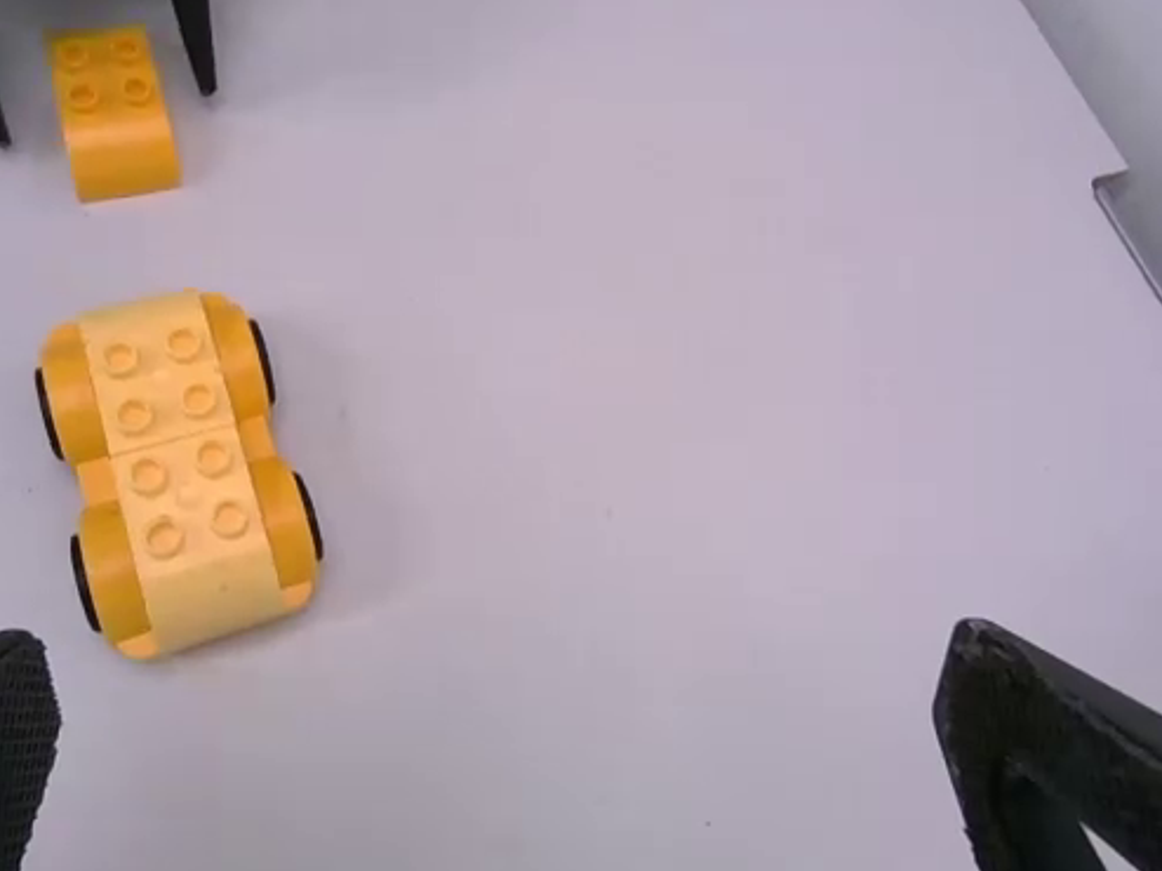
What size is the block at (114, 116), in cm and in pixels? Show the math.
True size: about 5.3 cm
Edges: (97, 31), (130, 195)
Size in the image = sqrt((130 - 97)^2 + (195 - 31)^2) = 167 px
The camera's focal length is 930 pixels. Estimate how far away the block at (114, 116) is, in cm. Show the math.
Depth = focal length * true size / size in the image = 930 * 5.3 / 167 = 29.5 cm
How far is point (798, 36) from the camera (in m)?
0.399
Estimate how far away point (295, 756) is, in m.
0.247
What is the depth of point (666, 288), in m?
0.332
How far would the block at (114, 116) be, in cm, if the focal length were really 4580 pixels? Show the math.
Depth = focal length * true size / size in the image = 4580 * 5.3 / 167 = 145.4 cm
